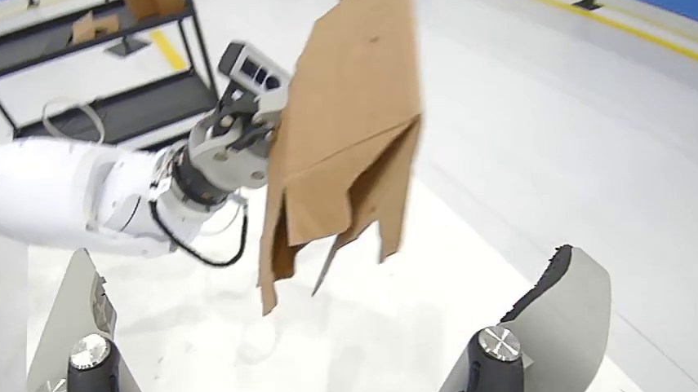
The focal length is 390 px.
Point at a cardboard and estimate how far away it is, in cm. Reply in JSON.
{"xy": [89, 27], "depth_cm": 120.8}
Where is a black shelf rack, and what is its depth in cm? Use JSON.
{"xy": [158, 111], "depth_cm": 137.3}
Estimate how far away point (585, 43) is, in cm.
200.4
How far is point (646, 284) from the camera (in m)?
1.09
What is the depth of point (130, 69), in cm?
225.9
